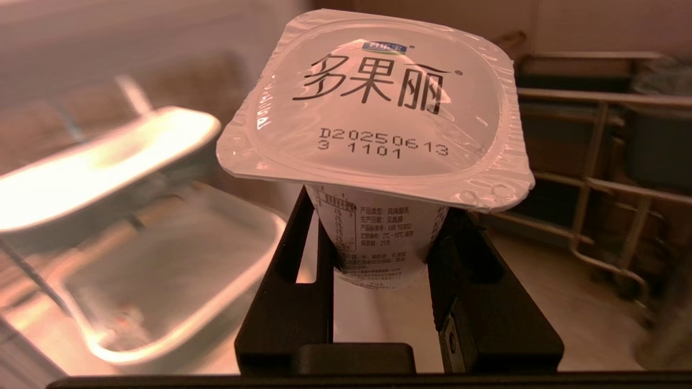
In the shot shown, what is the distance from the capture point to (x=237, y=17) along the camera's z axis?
0.37 m

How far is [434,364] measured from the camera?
4.508 feet

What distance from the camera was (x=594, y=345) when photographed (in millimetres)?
1319

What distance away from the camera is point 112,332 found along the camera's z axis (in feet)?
1.75

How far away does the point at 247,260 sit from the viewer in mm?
654

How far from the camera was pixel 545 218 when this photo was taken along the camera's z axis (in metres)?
1.51

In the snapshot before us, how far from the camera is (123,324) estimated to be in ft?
1.77
